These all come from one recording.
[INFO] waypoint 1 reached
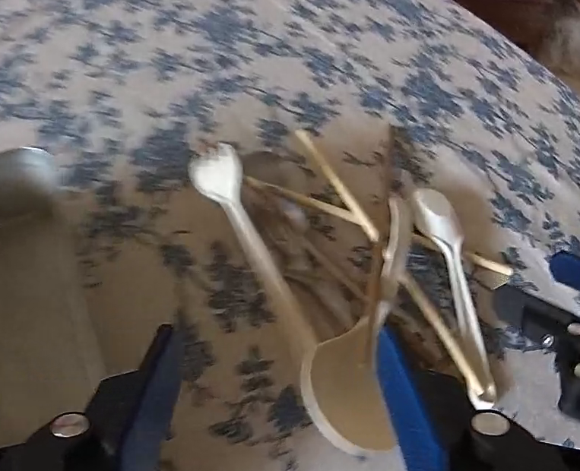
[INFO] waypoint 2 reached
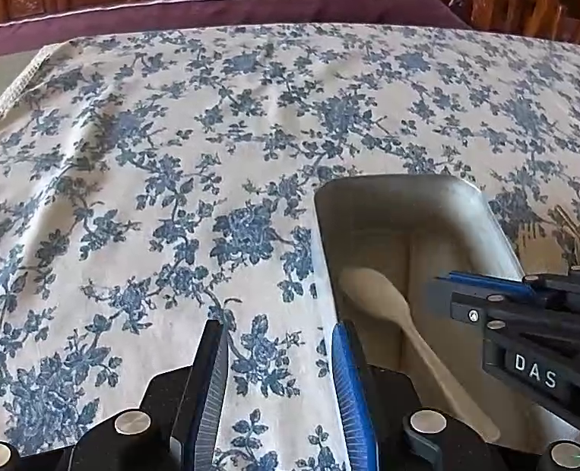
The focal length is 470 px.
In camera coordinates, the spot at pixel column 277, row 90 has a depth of 0.513m.
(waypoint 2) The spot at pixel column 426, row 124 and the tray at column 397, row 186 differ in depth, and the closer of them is the tray at column 397, row 186.
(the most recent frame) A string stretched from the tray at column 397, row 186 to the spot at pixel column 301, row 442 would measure 0.184m.
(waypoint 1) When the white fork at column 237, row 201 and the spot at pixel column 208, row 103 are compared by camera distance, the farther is the spot at pixel column 208, row 103.
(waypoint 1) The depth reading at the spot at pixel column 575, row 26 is 1.369m.
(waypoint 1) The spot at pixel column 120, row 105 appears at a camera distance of 0.335m.
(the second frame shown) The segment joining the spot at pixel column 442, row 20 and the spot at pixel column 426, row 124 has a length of 0.734m.
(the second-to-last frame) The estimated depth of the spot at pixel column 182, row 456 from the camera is 0.188m.
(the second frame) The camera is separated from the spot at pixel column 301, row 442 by 0.239m.
